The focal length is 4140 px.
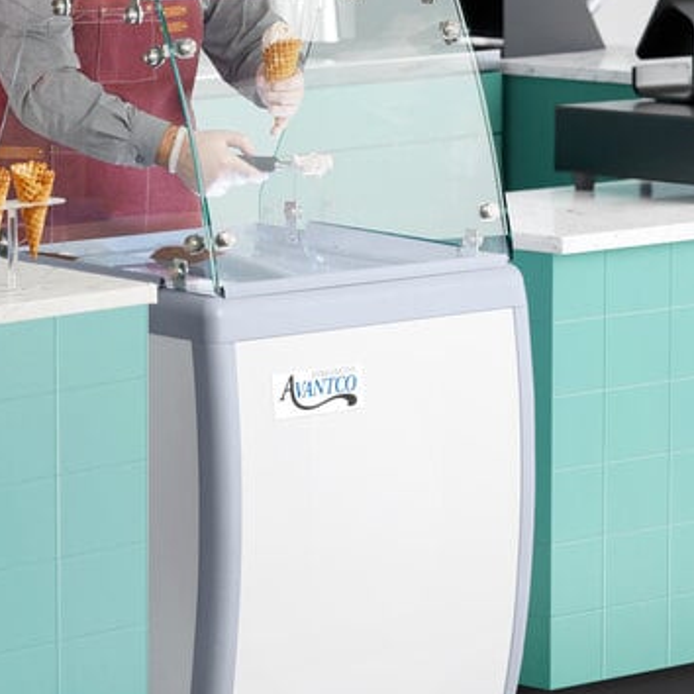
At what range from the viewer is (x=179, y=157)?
5.65 m

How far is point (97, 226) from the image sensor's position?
5867 millimetres

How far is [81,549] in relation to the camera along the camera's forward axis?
17.7ft

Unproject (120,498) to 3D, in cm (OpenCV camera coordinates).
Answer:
(-30, 20, 544)

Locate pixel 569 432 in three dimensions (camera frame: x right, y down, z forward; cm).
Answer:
(33, 13, 619)

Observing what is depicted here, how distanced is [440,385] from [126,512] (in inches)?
22.4

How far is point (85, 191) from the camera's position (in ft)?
19.1

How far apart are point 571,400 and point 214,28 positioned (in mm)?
782

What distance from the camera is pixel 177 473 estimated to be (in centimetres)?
559

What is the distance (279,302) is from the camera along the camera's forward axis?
557 cm

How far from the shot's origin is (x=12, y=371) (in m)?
5.23

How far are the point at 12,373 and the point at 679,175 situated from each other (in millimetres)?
1721

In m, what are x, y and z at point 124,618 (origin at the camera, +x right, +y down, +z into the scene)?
(-0.29, 0.36, 5.49)

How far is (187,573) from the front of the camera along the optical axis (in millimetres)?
5606

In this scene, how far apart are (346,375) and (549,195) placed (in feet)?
3.68

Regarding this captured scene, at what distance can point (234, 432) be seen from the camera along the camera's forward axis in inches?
217

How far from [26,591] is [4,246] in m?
0.78

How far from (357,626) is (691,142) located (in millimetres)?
1208
